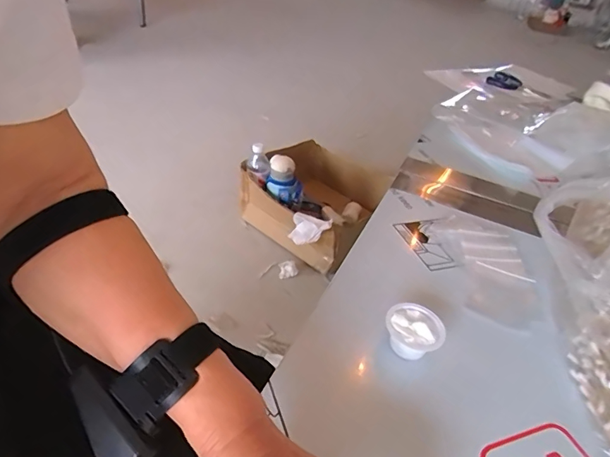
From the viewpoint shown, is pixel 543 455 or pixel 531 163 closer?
pixel 543 455

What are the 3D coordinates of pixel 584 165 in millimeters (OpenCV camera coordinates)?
(473, -107, 718)

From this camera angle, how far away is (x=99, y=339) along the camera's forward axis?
0.260 metres

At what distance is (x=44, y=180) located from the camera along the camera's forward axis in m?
0.248

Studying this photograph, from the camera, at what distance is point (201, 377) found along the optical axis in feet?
0.850

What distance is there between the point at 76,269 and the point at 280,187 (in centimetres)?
92.9

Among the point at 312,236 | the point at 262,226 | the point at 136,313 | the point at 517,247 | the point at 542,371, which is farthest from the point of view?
the point at 262,226

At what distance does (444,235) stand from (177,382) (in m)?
0.402

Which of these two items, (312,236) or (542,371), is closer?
(542,371)

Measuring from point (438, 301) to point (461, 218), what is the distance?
6.72 inches

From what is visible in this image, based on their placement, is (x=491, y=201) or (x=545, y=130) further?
(x=545, y=130)

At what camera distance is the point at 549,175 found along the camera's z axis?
2.410 feet

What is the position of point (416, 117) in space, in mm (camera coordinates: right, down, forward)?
(464, -460, 1763)

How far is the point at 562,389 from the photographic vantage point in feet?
1.278

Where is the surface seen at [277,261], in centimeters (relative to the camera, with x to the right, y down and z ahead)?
(-7.5, 9.0, 117.8)

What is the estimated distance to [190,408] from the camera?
254 millimetres

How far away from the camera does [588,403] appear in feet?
1.233

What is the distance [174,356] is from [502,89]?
47.09 inches

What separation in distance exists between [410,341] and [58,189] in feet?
0.979

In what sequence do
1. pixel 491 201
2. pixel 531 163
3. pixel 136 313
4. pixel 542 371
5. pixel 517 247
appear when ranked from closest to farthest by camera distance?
1. pixel 136 313
2. pixel 542 371
3. pixel 517 247
4. pixel 491 201
5. pixel 531 163

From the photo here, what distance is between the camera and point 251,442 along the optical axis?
0.249 metres

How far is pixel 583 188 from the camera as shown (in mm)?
501

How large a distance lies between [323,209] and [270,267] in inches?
10.58
